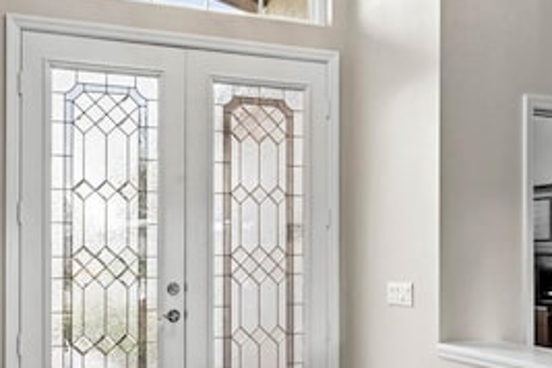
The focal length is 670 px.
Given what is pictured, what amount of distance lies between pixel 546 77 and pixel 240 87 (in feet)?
5.09

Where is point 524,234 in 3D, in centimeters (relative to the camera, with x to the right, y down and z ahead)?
(120, 26, 335)

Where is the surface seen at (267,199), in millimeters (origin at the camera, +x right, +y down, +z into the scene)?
(-52, 95, 3666)

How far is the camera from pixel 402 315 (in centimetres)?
337

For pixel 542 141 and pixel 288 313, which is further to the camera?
pixel 542 141

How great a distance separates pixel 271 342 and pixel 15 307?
137 cm

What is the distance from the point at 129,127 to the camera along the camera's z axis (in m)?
3.40

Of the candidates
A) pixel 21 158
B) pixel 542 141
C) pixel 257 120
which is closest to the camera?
pixel 21 158

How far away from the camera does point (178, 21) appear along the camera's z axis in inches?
141

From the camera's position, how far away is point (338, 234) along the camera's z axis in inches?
150

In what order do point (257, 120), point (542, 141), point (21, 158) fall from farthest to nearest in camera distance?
point (542, 141)
point (257, 120)
point (21, 158)

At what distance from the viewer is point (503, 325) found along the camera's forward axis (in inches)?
128

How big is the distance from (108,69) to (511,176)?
2051mm

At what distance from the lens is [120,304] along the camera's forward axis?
3.27 m

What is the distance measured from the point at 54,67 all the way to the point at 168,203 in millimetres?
856

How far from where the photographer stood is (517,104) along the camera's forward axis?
344 cm

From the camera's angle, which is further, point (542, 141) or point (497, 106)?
point (542, 141)

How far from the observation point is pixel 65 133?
128 inches

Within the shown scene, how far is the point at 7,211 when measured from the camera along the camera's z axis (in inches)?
121

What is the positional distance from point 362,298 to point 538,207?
7.94 ft

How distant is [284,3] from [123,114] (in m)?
1.19

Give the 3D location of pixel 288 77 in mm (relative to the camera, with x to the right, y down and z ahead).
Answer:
(58, -568, 3781)
